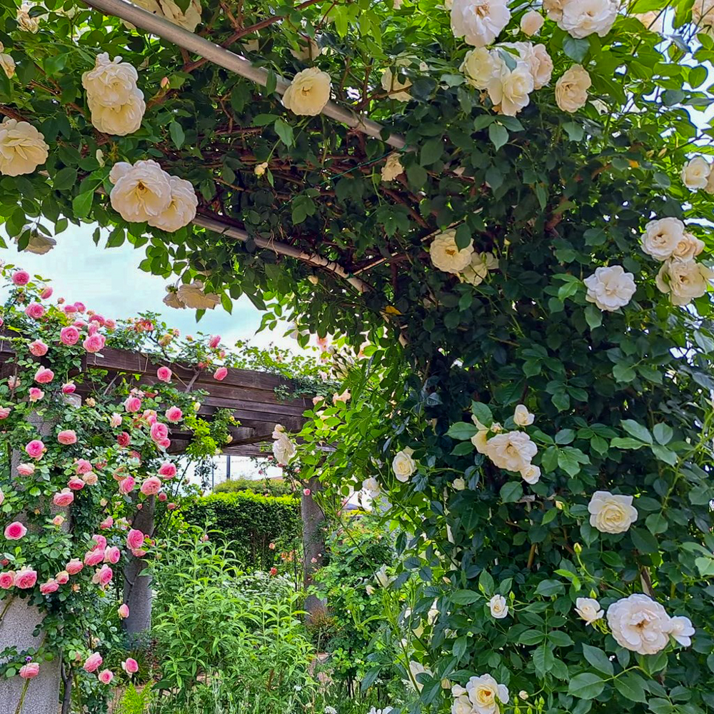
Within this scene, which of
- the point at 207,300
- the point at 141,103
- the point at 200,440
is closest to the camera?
the point at 141,103

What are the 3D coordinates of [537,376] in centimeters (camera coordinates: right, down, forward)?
(33, 4, 107)

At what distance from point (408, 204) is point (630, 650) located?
0.86 m

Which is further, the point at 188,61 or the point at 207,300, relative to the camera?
the point at 207,300

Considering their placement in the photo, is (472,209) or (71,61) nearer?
(71,61)

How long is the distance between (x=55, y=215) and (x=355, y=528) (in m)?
2.92

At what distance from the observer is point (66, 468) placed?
287 centimetres

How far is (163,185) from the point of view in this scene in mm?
815

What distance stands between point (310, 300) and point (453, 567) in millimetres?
736

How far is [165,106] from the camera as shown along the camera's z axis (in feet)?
2.88

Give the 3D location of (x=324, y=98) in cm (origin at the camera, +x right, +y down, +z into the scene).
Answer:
(-5, -38, 86)

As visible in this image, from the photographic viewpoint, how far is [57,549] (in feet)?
8.94

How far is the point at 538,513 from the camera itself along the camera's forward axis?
1.04m

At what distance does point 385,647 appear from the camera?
4.81 ft

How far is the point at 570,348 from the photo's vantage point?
107 cm

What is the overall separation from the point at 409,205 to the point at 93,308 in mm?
2666

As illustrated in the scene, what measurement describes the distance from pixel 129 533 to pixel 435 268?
2.77m

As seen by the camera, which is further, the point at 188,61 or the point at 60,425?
the point at 60,425

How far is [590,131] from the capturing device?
0.99 meters

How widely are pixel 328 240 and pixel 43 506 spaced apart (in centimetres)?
230

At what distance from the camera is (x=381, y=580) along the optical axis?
1.42 metres

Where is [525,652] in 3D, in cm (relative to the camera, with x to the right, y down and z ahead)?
(31, 54, 107)

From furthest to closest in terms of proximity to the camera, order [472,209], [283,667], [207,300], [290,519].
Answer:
1. [290,519]
2. [283,667]
3. [207,300]
4. [472,209]
